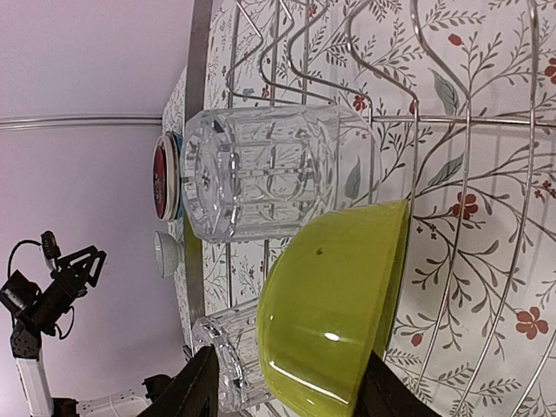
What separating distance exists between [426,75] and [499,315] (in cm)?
14.6

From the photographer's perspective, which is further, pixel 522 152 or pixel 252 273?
pixel 252 273

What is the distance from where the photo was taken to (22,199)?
2.081 ft

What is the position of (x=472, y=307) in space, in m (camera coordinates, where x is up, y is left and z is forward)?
(-0.057, -0.110, 0.138)

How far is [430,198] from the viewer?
6.33 inches

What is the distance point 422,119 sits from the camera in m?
0.160

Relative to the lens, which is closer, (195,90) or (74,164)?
(195,90)

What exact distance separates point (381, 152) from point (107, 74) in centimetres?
67.8

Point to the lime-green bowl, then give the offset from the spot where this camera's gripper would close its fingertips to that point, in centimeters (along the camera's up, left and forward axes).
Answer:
[334, 314], offset (2.0, -1.6, -0.8)

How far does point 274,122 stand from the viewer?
13.3 cm

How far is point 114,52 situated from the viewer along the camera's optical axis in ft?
1.667

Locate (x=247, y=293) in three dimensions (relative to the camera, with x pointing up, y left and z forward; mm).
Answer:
(-116, 43, 386)

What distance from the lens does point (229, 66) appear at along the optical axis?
389 millimetres

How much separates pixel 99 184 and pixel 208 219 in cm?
81.4

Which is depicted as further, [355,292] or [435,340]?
[435,340]

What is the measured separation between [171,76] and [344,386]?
75.4 cm

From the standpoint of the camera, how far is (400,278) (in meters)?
0.180

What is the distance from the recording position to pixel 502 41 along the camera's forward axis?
108 millimetres
